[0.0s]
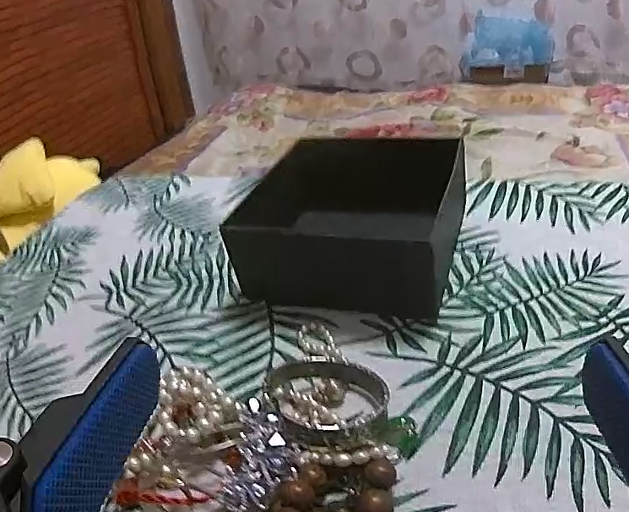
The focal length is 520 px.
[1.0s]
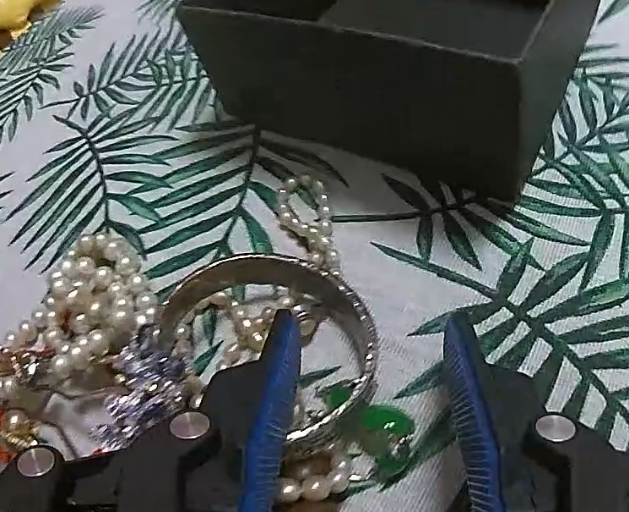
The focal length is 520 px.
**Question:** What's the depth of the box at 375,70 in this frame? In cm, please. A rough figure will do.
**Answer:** 14 cm

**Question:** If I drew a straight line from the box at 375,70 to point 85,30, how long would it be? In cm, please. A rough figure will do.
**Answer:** 28 cm

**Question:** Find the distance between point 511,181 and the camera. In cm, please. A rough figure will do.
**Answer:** 15 cm

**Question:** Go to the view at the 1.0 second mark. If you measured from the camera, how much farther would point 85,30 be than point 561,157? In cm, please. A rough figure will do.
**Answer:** 16 cm

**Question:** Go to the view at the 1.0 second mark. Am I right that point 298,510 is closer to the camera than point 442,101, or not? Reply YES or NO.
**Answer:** YES

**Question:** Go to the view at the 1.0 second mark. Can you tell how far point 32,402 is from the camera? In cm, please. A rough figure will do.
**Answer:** 15 cm

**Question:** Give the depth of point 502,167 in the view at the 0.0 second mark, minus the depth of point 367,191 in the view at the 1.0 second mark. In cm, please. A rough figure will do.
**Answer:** 85 cm

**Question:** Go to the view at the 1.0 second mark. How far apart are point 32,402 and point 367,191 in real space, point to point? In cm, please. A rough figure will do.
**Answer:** 14 cm

